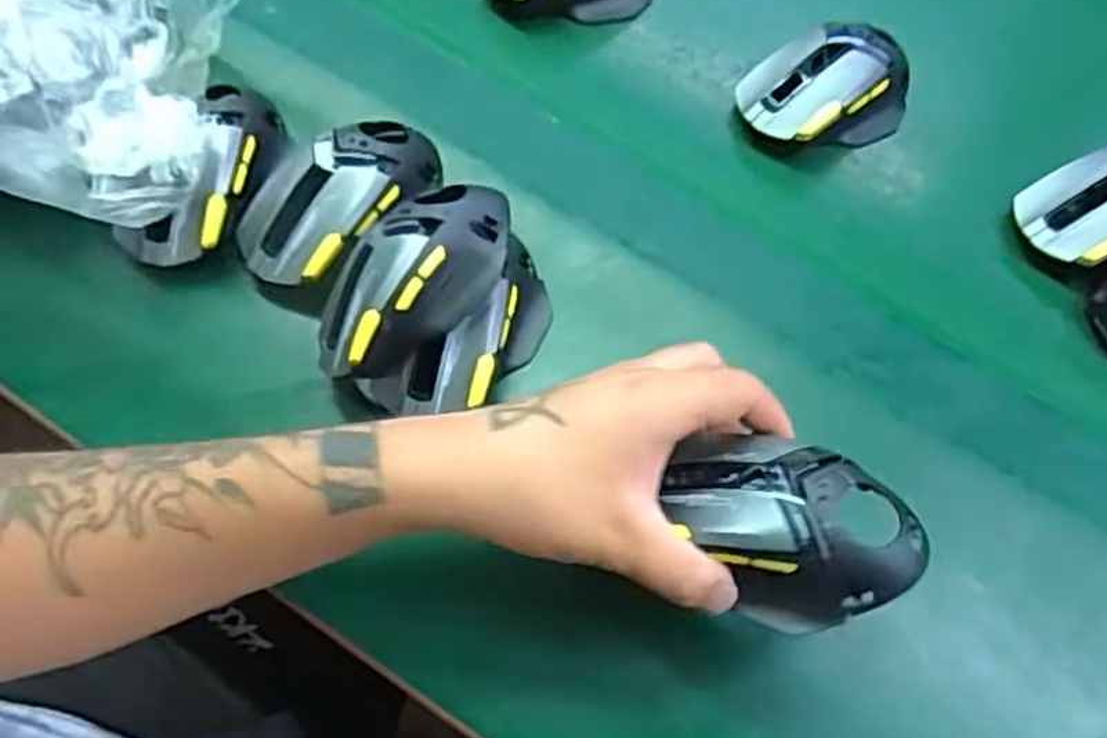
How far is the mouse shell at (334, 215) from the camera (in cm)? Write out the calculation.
Edges: (253, 278), (412, 127)
Actual span ≈ 11.8 cm
Span in the image = √((412 - 253)² + (278 - 127)²) = 219 px
Focal length ≈ 870 px
Distance from the camera = focal length × actual span / span in the image = 870 × 11.8 / 219 = 46.9 cm
